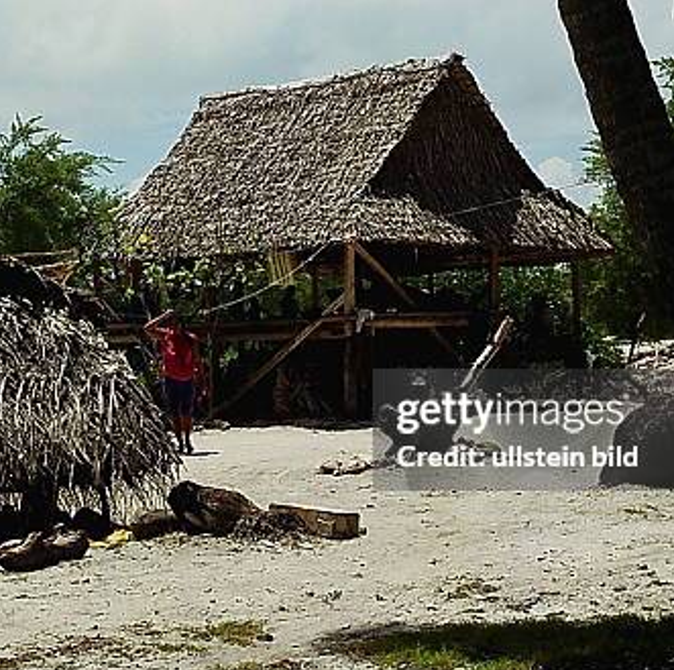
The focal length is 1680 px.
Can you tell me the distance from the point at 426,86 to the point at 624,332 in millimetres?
6161

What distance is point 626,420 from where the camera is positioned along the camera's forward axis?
13.7m

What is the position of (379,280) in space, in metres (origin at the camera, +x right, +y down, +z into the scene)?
(0.58, -0.75, 22.83)

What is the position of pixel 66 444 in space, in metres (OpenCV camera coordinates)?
(-1.73, 0.70, 10.74)

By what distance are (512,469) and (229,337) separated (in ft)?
26.1

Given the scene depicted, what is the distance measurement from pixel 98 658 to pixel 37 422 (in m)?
3.35

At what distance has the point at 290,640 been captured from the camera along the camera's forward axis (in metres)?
7.93

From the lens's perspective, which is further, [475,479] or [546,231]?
[546,231]

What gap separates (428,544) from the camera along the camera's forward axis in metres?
10.7

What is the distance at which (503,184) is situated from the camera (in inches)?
932

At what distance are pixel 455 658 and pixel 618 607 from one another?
1.41m

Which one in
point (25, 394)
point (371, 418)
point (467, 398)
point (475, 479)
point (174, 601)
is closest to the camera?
point (174, 601)

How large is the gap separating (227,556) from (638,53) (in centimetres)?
493

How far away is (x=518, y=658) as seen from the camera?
713 centimetres

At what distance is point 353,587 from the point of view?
930 centimetres

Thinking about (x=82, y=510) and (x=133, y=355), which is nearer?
(x=82, y=510)

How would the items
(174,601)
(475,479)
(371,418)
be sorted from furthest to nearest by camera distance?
(371,418) → (475,479) → (174,601)

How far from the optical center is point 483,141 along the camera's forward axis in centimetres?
2377

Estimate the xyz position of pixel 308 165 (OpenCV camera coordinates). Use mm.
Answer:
(-383, -2285, 22654)

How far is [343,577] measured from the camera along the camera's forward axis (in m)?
9.63

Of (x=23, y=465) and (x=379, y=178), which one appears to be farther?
(x=379, y=178)

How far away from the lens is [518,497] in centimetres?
1283

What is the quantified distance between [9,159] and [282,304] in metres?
10.9
